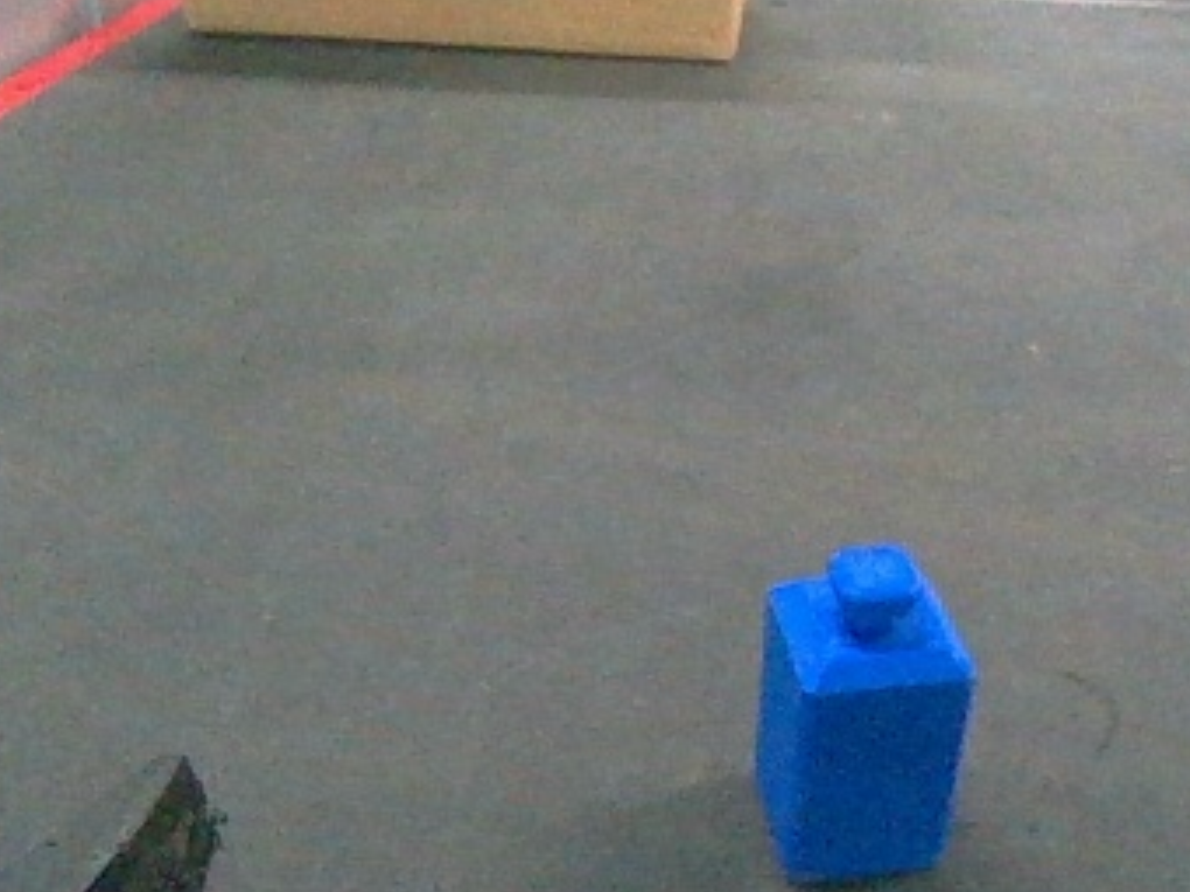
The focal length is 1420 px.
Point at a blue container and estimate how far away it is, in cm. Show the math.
Location: (866, 666)
Opposite edges: (761, 713), (967, 713)
Span in pixels = 967 - 761 = 206 px
True span ≈ 5.7 cm
Distance from the camera = focal length × true span / span in pixels = 1420 × 5.7 / 206 = 39.3 cm
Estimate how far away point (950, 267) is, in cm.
79.9
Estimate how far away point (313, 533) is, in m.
0.532
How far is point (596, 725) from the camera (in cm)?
44.4
